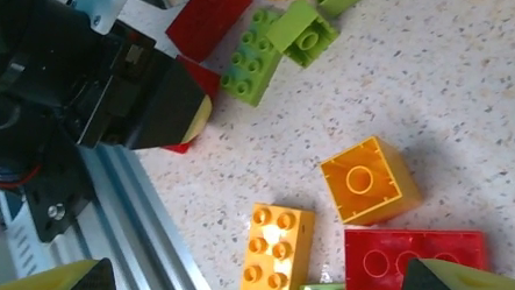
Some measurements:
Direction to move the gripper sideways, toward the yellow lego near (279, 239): right.
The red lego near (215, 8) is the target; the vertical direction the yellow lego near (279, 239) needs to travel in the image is up.
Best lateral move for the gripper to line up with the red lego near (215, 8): left.
